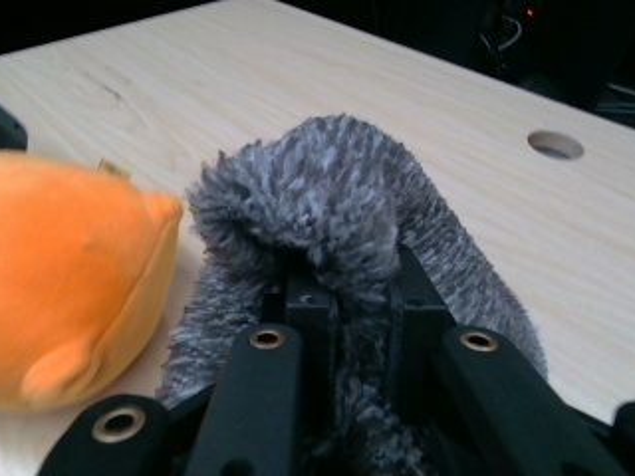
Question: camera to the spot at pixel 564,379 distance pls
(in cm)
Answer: 23.5 centimeters

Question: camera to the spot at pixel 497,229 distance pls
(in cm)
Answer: 31.8 centimeters

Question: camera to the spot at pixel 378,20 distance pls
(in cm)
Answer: 157.4 centimeters

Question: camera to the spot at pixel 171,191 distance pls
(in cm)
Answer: 33.8 centimeters

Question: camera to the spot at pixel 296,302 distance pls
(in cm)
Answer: 7.5 centimeters

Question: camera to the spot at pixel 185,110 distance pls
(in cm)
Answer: 42.9 centimeters

